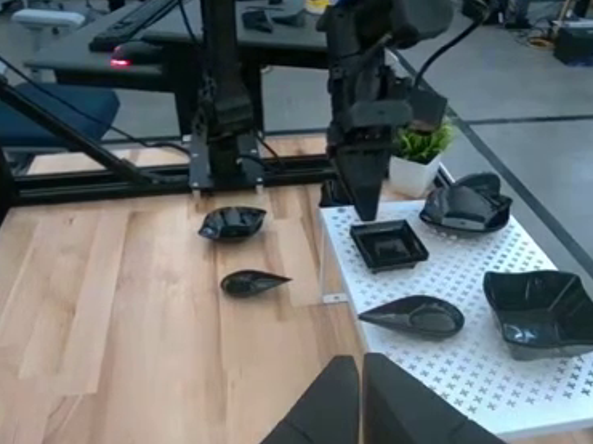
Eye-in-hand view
From the wrist camera view, how far is the small square plate at pixel (391, 250) from the fingertips (meters)? Roughly is fine. around 0.43 m
